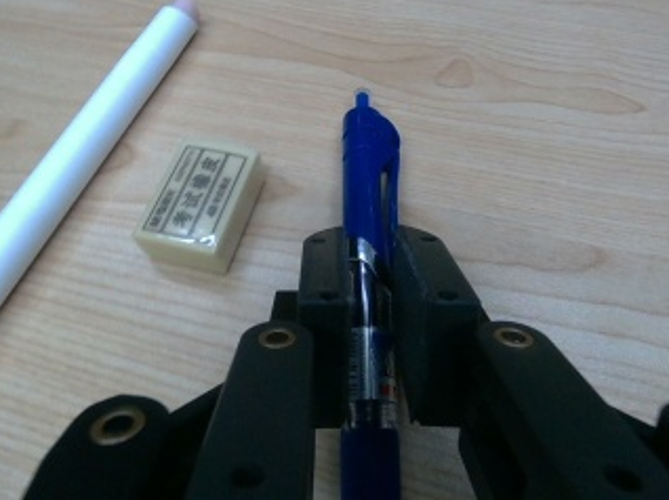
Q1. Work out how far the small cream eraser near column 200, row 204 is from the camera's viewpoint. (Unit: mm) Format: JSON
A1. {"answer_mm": 113}

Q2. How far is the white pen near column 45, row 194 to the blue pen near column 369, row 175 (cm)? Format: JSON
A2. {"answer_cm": 8.5}

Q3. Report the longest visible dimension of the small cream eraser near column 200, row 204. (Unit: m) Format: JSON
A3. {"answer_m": 0.034}

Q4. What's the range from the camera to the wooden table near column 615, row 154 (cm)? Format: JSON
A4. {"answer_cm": 13.2}

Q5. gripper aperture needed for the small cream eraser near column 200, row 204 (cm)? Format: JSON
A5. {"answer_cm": 2.4}

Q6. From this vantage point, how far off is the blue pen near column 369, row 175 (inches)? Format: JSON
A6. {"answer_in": 4.1}

